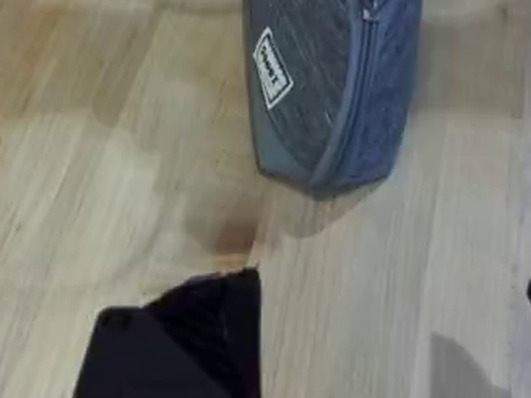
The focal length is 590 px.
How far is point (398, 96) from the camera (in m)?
0.291
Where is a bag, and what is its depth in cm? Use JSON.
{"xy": [335, 5], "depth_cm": 26.0}
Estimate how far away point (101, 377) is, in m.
0.098
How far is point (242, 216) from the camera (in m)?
0.313
